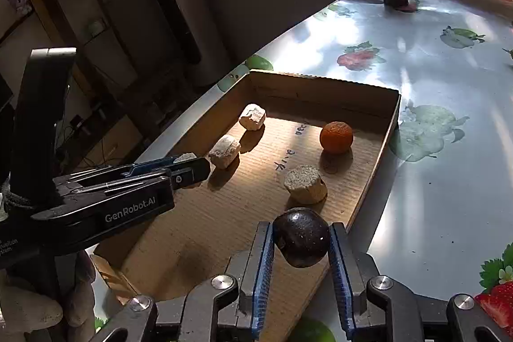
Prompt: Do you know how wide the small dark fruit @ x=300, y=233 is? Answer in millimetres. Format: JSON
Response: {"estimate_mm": 24}

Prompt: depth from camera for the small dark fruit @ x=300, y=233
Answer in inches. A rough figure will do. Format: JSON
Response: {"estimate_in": 5}

